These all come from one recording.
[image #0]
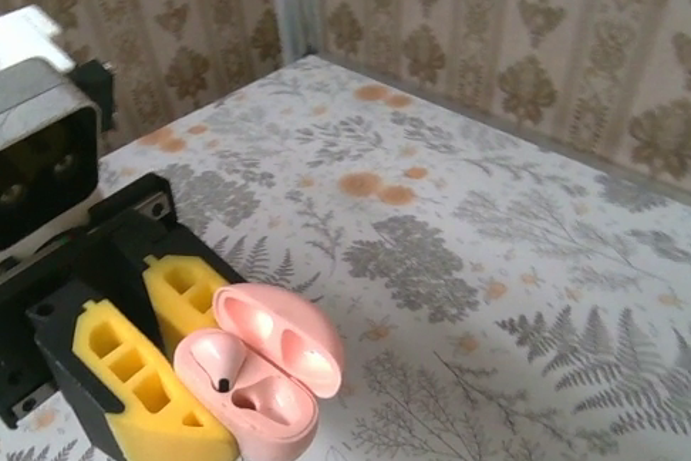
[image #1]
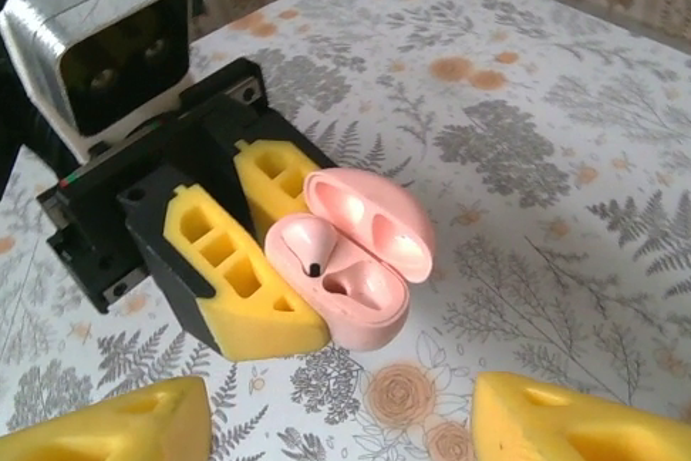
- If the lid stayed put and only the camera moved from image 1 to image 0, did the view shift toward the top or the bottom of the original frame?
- the top
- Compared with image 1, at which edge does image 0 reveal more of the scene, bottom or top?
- top
